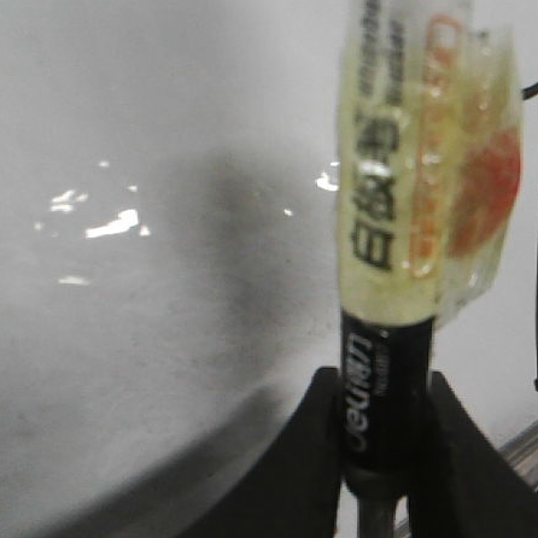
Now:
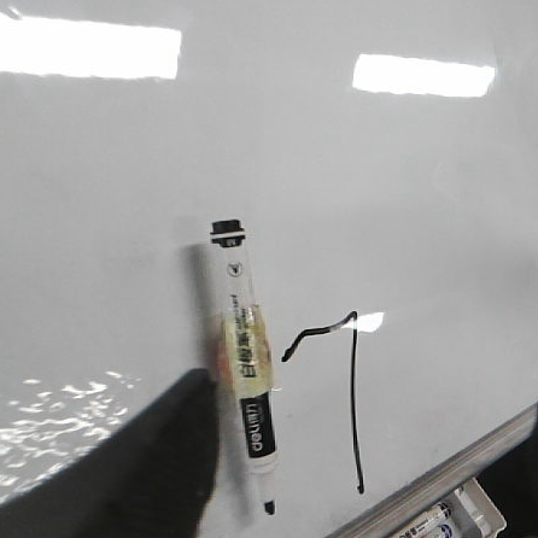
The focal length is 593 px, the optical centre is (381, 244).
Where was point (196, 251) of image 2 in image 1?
out of view
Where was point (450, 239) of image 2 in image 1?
out of view
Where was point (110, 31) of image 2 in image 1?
out of view
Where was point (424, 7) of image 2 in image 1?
out of view
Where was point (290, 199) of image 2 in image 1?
out of view
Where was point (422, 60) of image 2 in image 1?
out of view
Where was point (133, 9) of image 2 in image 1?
out of view
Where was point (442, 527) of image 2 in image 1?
out of view
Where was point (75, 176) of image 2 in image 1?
out of view
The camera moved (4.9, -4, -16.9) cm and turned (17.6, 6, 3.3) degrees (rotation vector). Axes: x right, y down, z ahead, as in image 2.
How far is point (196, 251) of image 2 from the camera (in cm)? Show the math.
Match in image 1: out of view, so can't triangulate
Estimated depth: about 28.9 cm
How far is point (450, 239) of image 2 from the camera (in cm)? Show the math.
Match in image 1: out of view, so can't triangulate
Estimated depth: about 42.5 cm
